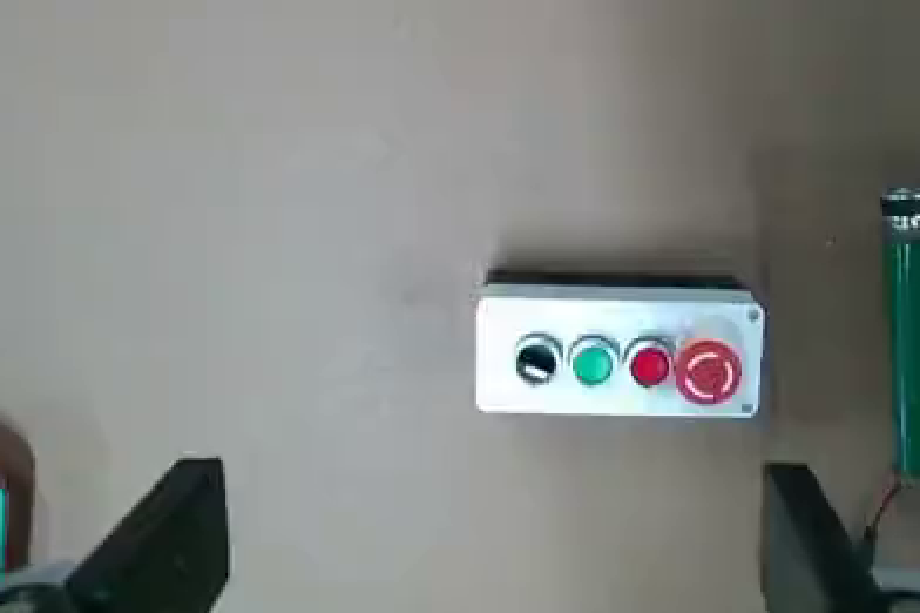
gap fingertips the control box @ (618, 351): 38.8 cm
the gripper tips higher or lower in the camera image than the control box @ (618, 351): lower
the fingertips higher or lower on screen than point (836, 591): higher
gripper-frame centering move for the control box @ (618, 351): right by 4.3 cm; down by 9.7 cm
